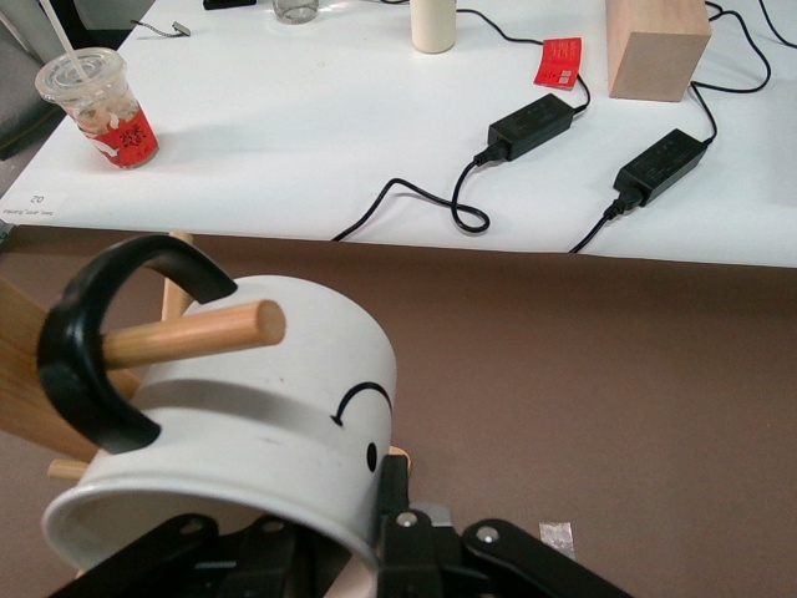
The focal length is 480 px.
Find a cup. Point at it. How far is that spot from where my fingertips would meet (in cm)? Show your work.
Where the fingertips would meet: pixel (372, 486), depth ≈ 16.4 cm
Cup: pixel (101, 102), depth ≈ 58.4 cm
Ahead = object depth - fingertip depth = 58.4 - 16.4 = 42.0 cm
Right of the fingertips ≈ -35.7 cm
Down from the fingertips ≈ -30.8 cm
Straight-line distance = √(ahead² + right² + down²) = √(42.0² + (-35.7)² + (-30.8)²) = 63.1 cm
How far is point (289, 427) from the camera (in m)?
0.12
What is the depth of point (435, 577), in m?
0.09
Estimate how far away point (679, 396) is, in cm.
42.8
